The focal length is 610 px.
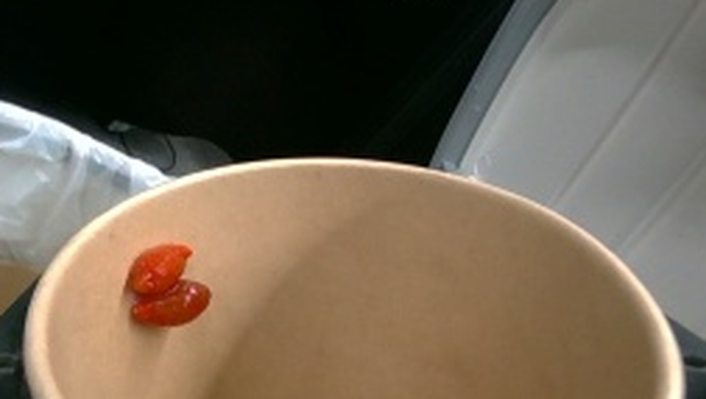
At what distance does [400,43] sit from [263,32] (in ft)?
1.096

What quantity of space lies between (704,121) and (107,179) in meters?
0.193

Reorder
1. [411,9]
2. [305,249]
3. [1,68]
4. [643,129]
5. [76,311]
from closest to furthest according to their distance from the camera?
[76,311] → [305,249] → [643,129] → [1,68] → [411,9]

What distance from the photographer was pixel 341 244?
0.393 feet

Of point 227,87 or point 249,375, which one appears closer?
point 249,375

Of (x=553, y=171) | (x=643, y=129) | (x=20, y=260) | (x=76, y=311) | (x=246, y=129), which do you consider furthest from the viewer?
(x=246, y=129)

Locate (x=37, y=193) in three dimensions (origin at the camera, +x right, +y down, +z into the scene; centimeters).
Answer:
(-12.2, -0.3, 22.1)

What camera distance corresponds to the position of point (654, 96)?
173 mm

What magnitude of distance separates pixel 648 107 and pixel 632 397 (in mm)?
118

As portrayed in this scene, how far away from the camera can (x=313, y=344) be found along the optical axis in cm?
12.8

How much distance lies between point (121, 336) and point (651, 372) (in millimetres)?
71

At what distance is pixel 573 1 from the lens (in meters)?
0.210

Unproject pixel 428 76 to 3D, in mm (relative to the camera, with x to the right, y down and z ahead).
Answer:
(159, -269, 1414)

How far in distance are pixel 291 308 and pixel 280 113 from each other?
1500mm

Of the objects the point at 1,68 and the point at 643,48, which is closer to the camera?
the point at 643,48

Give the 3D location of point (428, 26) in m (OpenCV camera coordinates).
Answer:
(0.167, -0.400, 1.495)

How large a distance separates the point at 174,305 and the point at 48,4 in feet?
4.280

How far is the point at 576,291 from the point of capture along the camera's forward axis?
0.296 ft

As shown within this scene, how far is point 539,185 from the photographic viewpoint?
20.6 centimetres

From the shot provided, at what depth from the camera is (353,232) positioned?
0.118 meters

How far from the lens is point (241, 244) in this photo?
0.112 metres

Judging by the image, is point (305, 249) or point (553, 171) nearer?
point (305, 249)

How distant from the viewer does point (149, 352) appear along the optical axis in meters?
0.098
